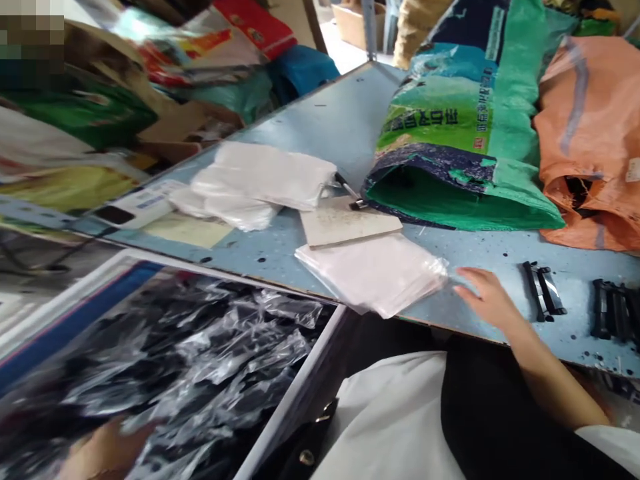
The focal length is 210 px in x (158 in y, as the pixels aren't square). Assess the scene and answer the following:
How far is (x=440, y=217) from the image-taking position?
46.3 centimetres

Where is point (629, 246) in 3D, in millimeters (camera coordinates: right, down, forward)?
(757, 22, 249)

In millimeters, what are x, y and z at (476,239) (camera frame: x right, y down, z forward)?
(338, -4, 412)

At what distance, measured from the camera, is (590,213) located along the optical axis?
32.9 centimetres

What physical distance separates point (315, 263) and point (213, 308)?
0.560m

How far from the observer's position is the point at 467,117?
1.416 ft

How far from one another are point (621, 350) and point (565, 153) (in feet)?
2.059

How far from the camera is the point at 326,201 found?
56.3cm

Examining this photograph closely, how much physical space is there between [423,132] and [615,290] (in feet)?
2.343

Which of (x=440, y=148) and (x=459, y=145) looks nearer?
(x=440, y=148)

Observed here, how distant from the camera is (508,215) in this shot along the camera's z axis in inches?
16.31

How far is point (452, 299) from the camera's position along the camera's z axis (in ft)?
1.233

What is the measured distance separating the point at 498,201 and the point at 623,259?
0.409 m

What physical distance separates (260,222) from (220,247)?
0.309 feet

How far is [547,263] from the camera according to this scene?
32.5cm

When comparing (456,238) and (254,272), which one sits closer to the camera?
(456,238)

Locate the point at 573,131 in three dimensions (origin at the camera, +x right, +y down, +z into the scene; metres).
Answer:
(0.574, -0.378, 0.304)

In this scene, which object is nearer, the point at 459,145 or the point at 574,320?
the point at 574,320

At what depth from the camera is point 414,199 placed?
513 mm

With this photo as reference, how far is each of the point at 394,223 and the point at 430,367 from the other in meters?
0.387

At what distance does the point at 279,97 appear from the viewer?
1.620 metres
